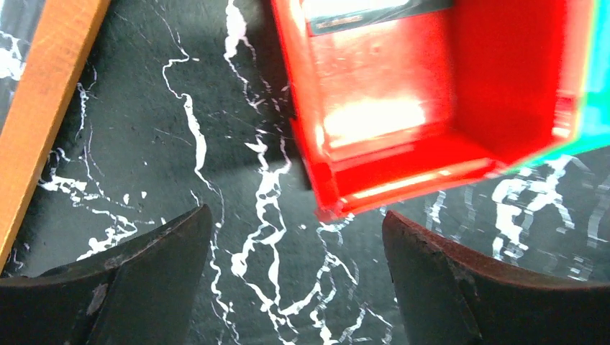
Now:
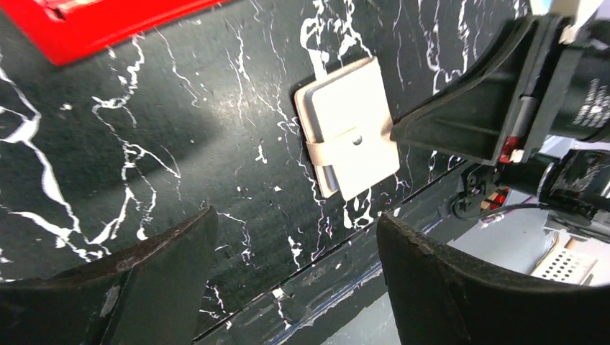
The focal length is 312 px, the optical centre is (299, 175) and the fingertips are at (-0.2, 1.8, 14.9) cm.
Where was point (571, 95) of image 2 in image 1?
out of view
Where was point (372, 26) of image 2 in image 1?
[574, 188]
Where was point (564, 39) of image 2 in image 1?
out of view
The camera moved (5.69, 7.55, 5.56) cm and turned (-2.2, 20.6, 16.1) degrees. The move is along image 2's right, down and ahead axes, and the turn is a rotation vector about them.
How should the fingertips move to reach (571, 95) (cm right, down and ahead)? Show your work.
In image 1: out of view, so can't triangulate
Depth by eye ≈ 20.1 cm
Right of the camera ≈ 17.8 cm
Down from the camera ≈ -5.2 cm
From the fingertips = (right, down, depth) - fingertips = (17.8, -5.2, 20.1) - (-0.2, 1.8, 14.9) = (18.0, -7.0, 5.2) cm
Between the fingers? no
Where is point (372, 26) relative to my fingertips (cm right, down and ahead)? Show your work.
In image 1: (574, 188)
Lens distortion: small
Without the rotation = (574, 188) rotated by (2.2, -20.6, -16.1) degrees = (412, 127)
Shift in y = 127 - 26 = 101 px
Pixels from centre = 127 - 175 = -48 px
Depth = (focal length × move down - pixels from centre × move ahead) / shift = (312 × 7.55 - (-48) × 5.56) / 101 = (2355.6 - (-266.88)) / 101 = 2622.48 / 101 = 26.0 cm
Right of the camera ≈ 6.1 cm
Down from the camera ≈ -12.6 cm
From the fingertips = (right, down, depth) - fingertips = (6.1, -12.6, 26.0) - (-0.2, 1.8, 14.9) = (6.3, -14.4, 11.1) cm
Between the fingers? no
